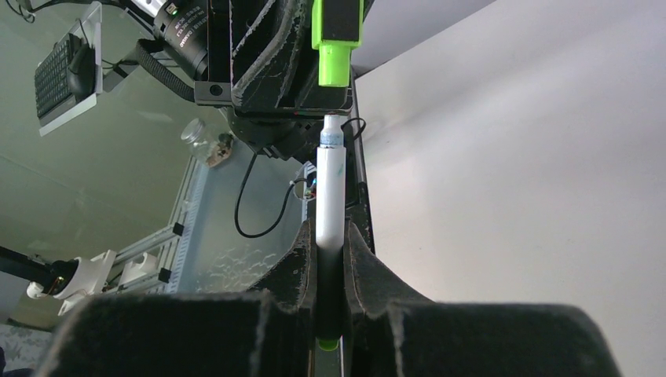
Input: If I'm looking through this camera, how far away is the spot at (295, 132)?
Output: About 30.1 cm.
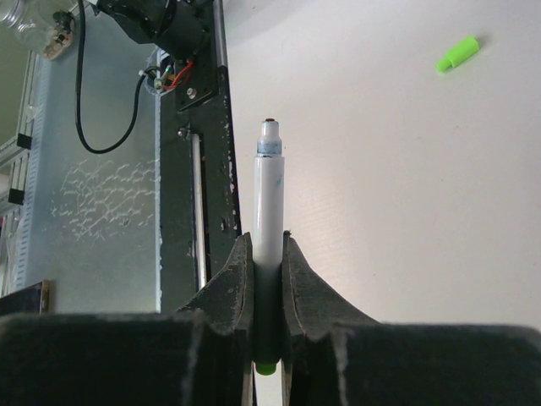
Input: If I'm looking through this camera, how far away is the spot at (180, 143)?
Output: About 48.5 cm.
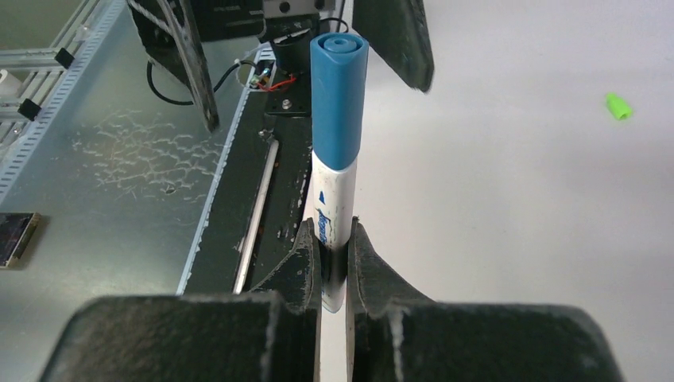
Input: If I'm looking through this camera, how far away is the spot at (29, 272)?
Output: About 43.7 cm.
